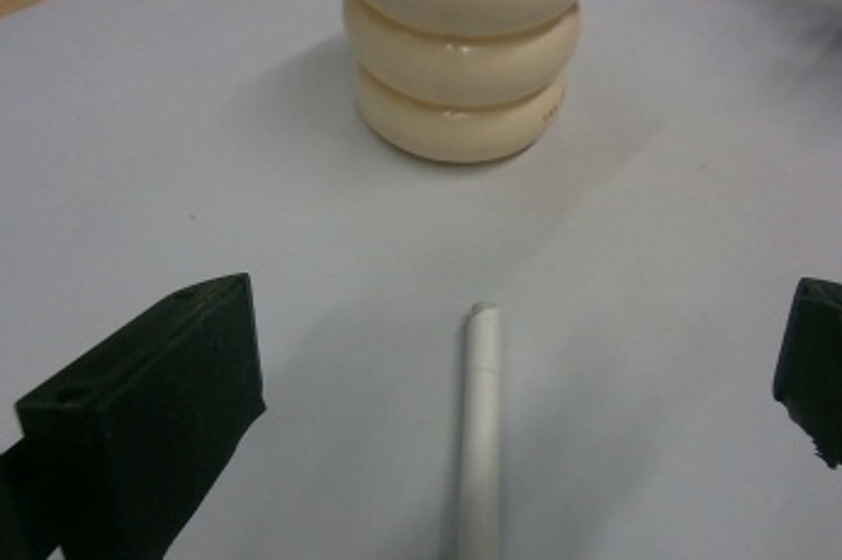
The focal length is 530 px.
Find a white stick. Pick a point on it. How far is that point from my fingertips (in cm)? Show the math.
Where the fingertips would meet: at (512, 310), depth ~ 11.4 cm
White stick: at (478, 441), depth ~ 17.3 cm
Forward = object depth - fingertip depth = 17.3 - 11.4 = 5.9 cm
Right of the fingertips ~ -0.6 cm
Down from the fingertips ~ 4.7 cm
Distance = sqrt(forward**2 + right**2 + down**2) = sqrt(5.9**2 + (-0.6)**2 + 4.7**2) = 7.6 cm
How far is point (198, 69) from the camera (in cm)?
28.1
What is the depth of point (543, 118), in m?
0.24
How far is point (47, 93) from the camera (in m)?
0.27
